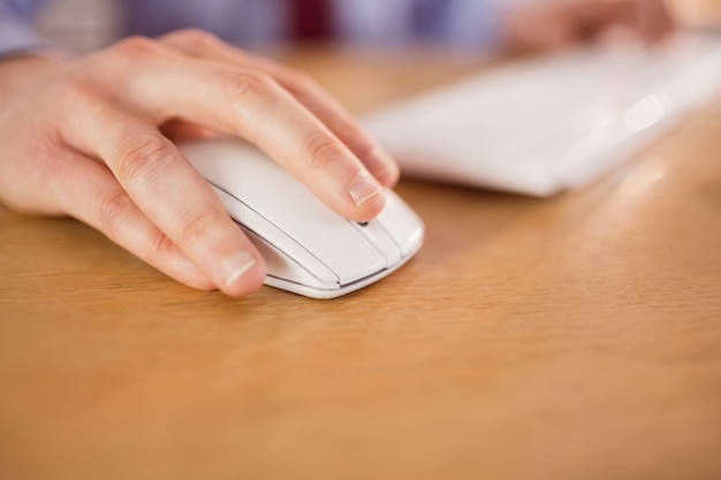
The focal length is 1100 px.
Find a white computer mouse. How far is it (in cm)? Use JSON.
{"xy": [303, 223], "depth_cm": 37.1}
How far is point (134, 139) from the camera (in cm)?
38.5
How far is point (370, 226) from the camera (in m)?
0.384
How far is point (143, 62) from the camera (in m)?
0.417
